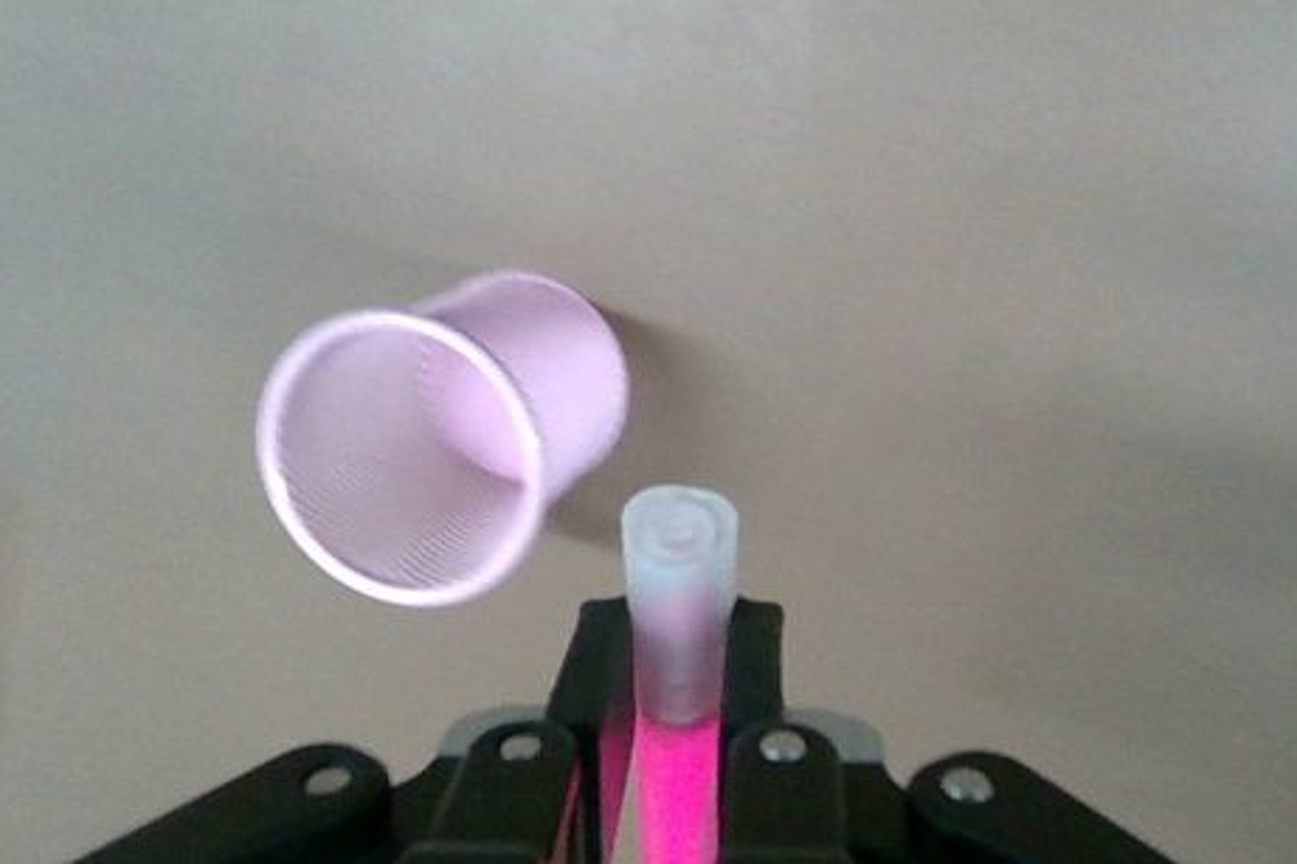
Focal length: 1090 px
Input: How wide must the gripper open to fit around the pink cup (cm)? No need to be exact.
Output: roughly 8 centimeters
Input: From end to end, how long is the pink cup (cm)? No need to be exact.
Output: roughly 12 centimeters
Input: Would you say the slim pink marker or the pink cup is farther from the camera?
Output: the pink cup
